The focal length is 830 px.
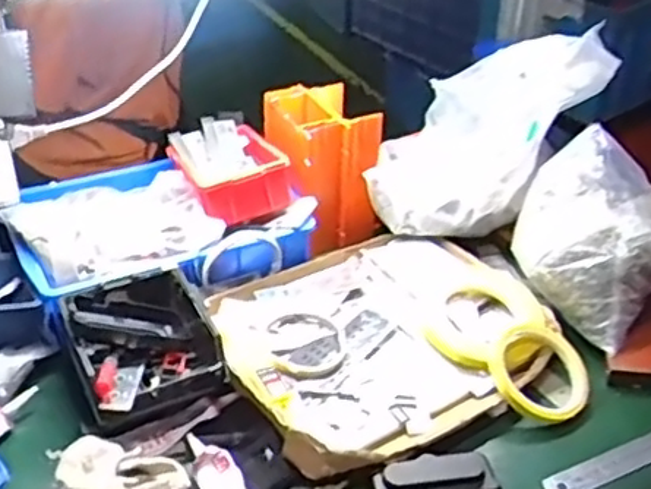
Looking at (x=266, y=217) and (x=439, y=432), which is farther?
(x=266, y=217)

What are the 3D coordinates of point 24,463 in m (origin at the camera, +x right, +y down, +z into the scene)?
(-0.257, 0.187, 0.706)

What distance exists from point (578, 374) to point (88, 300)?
0.452 metres

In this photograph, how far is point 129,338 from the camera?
0.732m

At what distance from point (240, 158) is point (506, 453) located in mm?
417

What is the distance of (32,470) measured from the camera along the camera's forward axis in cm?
70.1

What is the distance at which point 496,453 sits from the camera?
0.708m

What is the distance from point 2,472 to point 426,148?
1.821ft

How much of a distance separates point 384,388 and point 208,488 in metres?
0.180

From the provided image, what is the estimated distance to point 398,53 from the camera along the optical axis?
2.479 metres

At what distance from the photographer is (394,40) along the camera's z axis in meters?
2.439

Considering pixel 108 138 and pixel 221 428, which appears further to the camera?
pixel 108 138

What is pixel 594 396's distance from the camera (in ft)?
2.516

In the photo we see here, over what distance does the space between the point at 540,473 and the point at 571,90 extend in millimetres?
387

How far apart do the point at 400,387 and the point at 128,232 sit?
306 mm

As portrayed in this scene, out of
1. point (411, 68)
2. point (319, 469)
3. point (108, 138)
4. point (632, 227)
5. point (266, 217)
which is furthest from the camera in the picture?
point (411, 68)

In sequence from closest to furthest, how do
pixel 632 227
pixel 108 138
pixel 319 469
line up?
1. pixel 319 469
2. pixel 632 227
3. pixel 108 138

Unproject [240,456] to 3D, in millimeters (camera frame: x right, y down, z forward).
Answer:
(-73, 181, 714)

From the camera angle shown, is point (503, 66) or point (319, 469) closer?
point (319, 469)

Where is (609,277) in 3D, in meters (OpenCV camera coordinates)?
(0.272, 0.032, 0.807)

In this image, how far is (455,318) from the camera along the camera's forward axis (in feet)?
2.670

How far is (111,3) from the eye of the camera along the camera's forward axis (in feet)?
4.268

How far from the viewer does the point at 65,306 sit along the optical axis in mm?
733
